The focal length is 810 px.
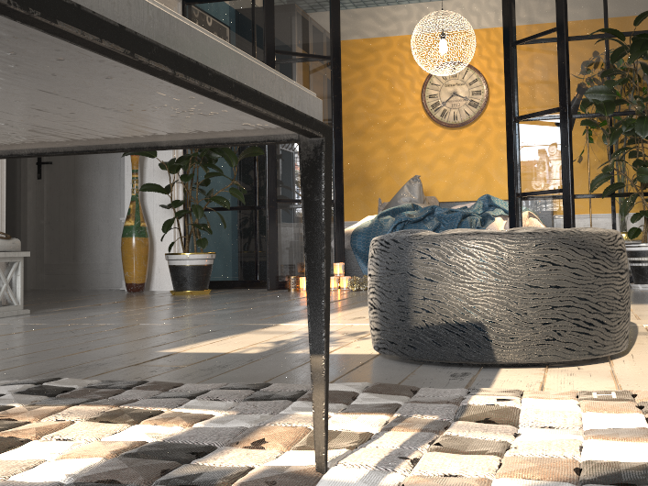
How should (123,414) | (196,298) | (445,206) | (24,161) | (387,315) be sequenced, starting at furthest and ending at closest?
(445,206)
(24,161)
(196,298)
(387,315)
(123,414)

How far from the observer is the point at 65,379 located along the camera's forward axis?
189 centimetres

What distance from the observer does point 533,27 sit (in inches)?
220

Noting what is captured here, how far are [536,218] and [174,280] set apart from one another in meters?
2.58

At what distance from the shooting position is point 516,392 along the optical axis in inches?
61.7

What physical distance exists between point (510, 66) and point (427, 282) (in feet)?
13.7

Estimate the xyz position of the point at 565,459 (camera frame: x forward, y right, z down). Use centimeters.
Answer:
(107, 32, 29)

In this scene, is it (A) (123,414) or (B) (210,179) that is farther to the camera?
(B) (210,179)

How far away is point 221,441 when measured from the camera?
1256 millimetres

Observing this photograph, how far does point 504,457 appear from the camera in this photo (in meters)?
1.11

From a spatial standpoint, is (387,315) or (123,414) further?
(387,315)

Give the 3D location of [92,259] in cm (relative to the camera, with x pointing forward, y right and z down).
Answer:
(712, -198, 14)

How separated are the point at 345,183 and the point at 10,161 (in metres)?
3.44

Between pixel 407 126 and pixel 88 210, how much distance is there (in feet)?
11.5

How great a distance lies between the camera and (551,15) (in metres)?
5.43

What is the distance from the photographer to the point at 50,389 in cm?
175

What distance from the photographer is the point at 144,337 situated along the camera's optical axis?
117 inches

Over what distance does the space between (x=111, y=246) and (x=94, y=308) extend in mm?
2542

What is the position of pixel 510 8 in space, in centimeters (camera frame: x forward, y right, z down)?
(581, 137, -172)

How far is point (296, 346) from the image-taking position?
2.58 meters

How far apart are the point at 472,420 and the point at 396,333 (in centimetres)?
77

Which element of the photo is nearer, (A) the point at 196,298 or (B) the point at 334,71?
(A) the point at 196,298

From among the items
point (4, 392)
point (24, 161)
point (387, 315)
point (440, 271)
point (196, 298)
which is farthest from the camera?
point (24, 161)
